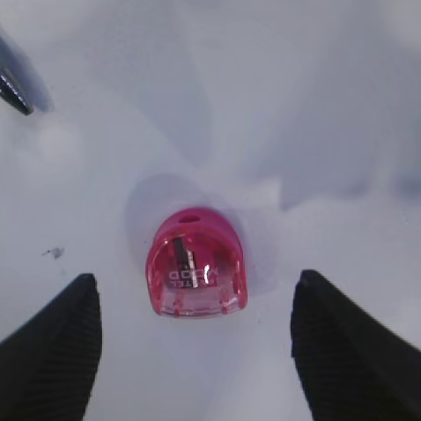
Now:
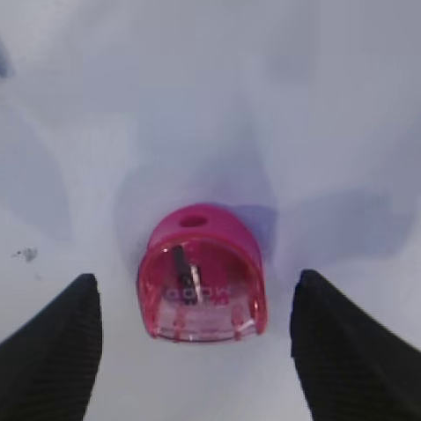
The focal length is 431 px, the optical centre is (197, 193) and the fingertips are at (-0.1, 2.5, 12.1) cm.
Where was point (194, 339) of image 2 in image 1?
[190, 314]
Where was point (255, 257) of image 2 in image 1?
[237, 246]
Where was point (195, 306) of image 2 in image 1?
[191, 289]
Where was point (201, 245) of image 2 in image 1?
[195, 237]
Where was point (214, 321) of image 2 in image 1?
[205, 300]
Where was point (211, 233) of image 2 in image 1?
[203, 226]
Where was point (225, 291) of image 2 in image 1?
[214, 271]
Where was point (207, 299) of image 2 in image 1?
[200, 279]
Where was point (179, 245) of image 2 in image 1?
[178, 236]
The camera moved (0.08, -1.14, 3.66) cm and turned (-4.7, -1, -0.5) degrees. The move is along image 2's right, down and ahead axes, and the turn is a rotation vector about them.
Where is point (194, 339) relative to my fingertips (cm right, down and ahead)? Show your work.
Same point in image 1: (190, 314)
Lens distortion: small
Corrected for the turn = (190, 314) rotated by (4.7, 1, 0.5) degrees = (197, 277)
Parallax in y = 277 − 339 = -62 px
Pixels from centre = 277 − 193 = 84 px
Depth = (focal length × move down − pixels from centre × move ahead) / parallax = (431 × (-1.14) − 84 × 3.66) / (-62) = (-491.34 − 307.44) / (-62) = -798.78 / (-62) = 12.9 cm
Right of the camera = (x − centre x) × depth / focal length = (194 − 197) × 12.9 / 431 = -0.1 cm
Down from the camera = (y − centre y) × depth / focal length = (339 − 193) × 12.9 / 431 = 4.4 cm
Offset = (right, down, depth) − fingertips = (-0.1, 4.4, 12.9) − (-0.1, 2.5, 12.1) = (0.0, 1.9, 0.8) cm
Would the fingertips close on that exact spot? no
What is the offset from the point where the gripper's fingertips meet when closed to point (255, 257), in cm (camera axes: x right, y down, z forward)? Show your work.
Same point in image 1: (237, 246)
Lens distortion: small
Corrected for the turn = (237, 246) rotated by (4.7, 1, 0.5) degrees = (244, 211)
Parallax in y = 211 − 257 = -46 px
Pixels from centre = 211 − 193 = 18 px
Depth = (focal length × move down − pixels from centre × move ahead) / parallax = (431 × (-1.14) − 18 × 3.66) / (-46) = (-491.34 − 65.88) / (-46) = -557.22 / (-46) = 12.1 cm
Right of the camera = (x − centre x) × depth / focal length = (255 − 197) × 12.1 / 431 = 1.6 cm
Down from the camera = (y − centre y) × depth / focal length = (257 − 193) × 12.1 / 431 = 1.8 cm
Offset = (right, down, depth) − fingertips = (1.6, 1.8, 12.1) − (-0.1, 2.5, 12.1) = (1.7, -0.7, 0.0) cm
Would the fingertips close on that exact spot? yes
